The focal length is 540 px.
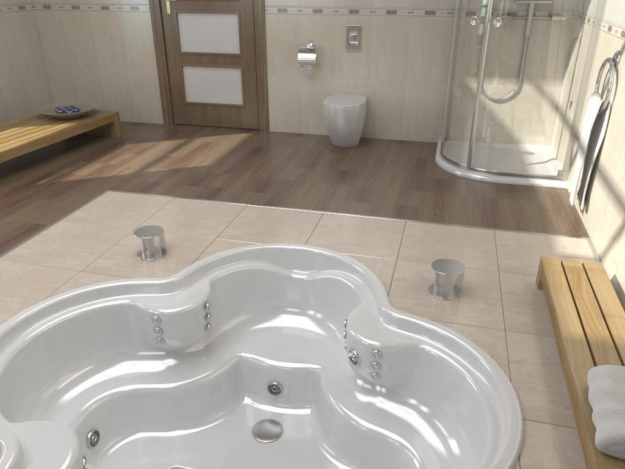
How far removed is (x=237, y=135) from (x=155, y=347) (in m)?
2.69

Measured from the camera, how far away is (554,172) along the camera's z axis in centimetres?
369

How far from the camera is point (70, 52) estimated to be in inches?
203

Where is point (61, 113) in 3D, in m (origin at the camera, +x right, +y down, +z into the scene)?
(-2.11, -1.02, 4.55)

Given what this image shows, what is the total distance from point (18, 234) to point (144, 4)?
268cm

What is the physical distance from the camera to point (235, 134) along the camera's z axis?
16.2 ft

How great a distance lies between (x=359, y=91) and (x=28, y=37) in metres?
3.13

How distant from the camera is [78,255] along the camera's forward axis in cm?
282

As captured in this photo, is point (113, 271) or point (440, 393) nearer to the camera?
point (440, 393)

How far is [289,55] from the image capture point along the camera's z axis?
466 cm

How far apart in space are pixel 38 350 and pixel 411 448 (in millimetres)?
1622

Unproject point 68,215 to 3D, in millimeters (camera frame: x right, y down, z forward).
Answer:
(-1481, -116, 3279)

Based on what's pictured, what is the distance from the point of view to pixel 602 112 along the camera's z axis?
296 centimetres

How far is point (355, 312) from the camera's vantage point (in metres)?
2.43

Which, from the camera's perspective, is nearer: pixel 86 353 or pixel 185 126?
pixel 86 353

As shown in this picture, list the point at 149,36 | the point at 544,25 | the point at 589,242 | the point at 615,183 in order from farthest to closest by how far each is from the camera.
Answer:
1. the point at 149,36
2. the point at 544,25
3. the point at 589,242
4. the point at 615,183

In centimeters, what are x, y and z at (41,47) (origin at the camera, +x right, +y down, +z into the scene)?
(-261, -180, 522)

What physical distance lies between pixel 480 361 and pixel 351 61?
3185 millimetres

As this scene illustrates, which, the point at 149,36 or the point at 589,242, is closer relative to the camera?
the point at 589,242

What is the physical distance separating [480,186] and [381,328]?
1.79 meters

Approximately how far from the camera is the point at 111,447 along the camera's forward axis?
248cm

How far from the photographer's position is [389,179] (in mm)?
3849

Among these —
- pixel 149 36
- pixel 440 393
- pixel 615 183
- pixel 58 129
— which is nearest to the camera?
pixel 440 393
